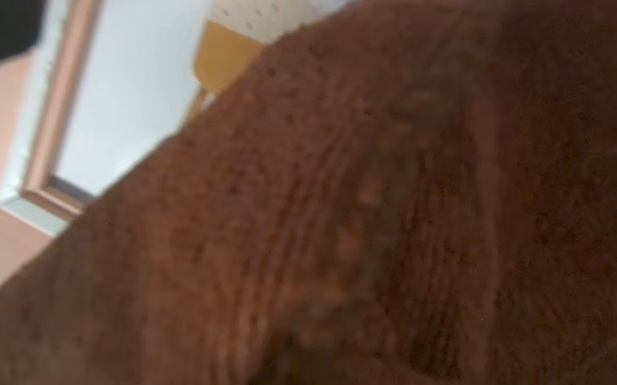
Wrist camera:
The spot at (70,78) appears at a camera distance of 13.0 centimeters.
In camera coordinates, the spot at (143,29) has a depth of 12.5 centimeters.
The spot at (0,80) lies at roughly 12.8 centimeters from the camera.
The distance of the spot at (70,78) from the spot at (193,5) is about 3.8 centimeters.
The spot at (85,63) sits 12.8 centimeters from the camera.
